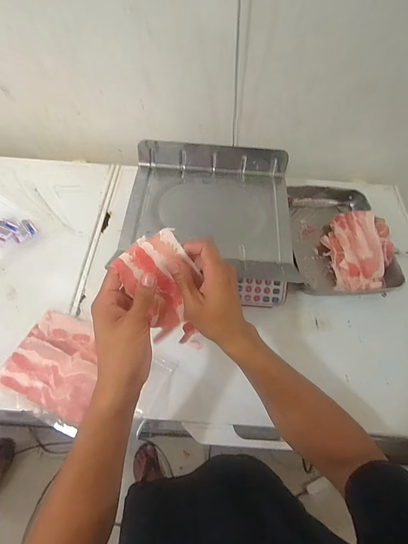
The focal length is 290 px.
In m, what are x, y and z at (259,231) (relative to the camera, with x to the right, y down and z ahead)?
(0.118, -0.086, 0.617)

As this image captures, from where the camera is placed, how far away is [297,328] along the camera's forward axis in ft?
1.988

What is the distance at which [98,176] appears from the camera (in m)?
0.814

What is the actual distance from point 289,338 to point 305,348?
0.039 m

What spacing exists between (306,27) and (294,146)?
0.265 m

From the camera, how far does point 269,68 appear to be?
2.164 feet

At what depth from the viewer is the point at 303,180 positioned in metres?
0.850

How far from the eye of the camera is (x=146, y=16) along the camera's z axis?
60.8 cm

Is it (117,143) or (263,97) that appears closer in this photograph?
(263,97)

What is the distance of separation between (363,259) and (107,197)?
65.0 centimetres

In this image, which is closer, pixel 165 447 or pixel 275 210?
pixel 275 210

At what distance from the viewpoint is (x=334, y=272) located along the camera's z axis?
26.38 inches

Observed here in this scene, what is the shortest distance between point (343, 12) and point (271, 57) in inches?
5.83

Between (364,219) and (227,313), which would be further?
(364,219)

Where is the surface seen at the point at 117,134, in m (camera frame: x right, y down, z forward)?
(-0.250, -0.396, 0.839)

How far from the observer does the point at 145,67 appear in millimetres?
687

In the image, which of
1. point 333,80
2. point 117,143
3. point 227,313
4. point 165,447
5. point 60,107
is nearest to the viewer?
point 227,313

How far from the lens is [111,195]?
77.8cm

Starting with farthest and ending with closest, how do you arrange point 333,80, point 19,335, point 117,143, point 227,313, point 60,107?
point 117,143 > point 60,107 > point 333,80 > point 19,335 > point 227,313

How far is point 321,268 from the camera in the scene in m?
0.683

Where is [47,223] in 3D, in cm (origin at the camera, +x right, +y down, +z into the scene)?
(-39.1, -12.1, 72.7)

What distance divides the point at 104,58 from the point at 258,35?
0.351 m

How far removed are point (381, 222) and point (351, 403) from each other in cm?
43.1
